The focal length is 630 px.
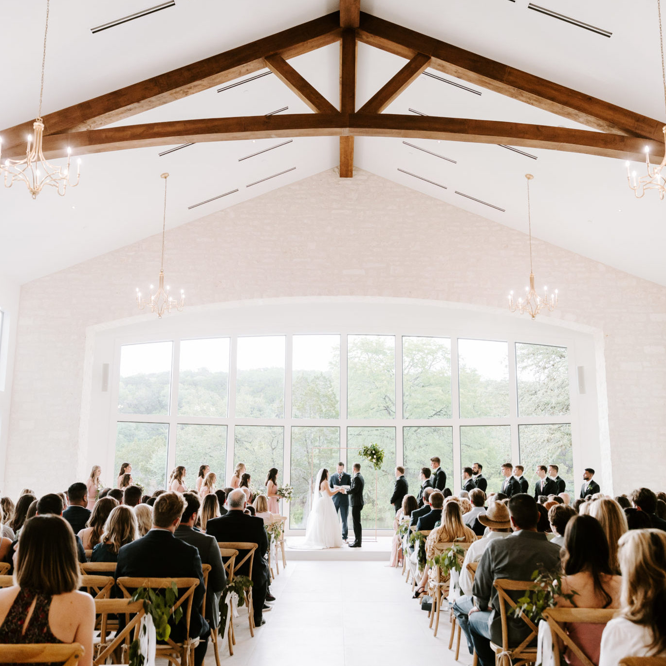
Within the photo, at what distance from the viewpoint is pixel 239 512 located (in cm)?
518

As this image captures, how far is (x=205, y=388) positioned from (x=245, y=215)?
139 inches

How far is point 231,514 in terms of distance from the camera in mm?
5173

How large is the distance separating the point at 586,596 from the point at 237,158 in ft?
27.7

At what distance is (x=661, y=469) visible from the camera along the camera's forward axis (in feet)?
32.6

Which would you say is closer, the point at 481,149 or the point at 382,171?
the point at 481,149

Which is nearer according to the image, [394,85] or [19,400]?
[394,85]

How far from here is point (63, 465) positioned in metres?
10.1

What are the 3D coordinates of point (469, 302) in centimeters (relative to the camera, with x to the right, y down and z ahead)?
(237, -54, 1087)

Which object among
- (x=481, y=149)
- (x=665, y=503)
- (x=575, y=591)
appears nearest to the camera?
(x=575, y=591)

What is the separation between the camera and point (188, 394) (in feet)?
40.4

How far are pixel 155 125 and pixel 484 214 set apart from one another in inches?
243

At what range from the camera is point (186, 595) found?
3.22 metres

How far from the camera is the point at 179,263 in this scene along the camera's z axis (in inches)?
432

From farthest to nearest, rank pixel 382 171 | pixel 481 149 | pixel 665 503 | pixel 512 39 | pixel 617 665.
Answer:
pixel 382 171 → pixel 481 149 → pixel 512 39 → pixel 665 503 → pixel 617 665

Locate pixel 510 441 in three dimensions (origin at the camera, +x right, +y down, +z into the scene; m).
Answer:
(3.41, 2.09, 11.99)

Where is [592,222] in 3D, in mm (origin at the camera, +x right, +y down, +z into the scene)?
(3949, -1680, 9520)

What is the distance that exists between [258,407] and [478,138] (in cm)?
707

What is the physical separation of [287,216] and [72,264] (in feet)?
12.4

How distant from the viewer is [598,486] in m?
9.55

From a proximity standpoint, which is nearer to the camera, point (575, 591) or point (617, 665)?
point (617, 665)

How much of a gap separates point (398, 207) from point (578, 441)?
17.8 ft

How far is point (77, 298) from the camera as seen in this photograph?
419 inches
